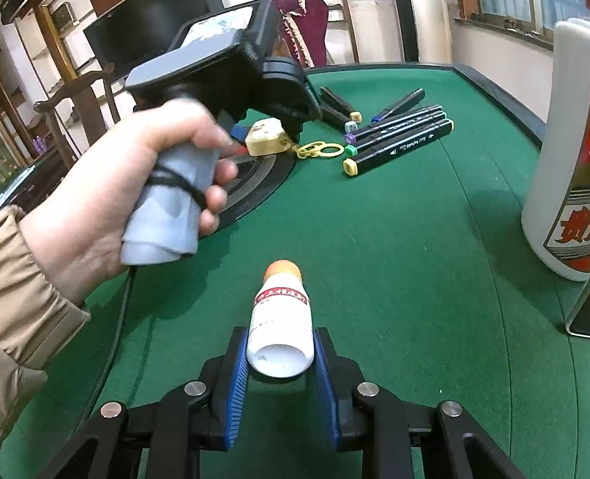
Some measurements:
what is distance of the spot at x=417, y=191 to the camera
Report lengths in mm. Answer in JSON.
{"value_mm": 200}
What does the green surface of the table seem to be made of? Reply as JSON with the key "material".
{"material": "felt or similar fabric"}
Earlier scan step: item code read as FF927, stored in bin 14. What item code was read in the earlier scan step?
The item code read was FF927.
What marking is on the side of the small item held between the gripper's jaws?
A red band with white writing
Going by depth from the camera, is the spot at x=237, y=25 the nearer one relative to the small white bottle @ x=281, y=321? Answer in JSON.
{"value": false}
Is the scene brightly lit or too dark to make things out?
Brightly lit
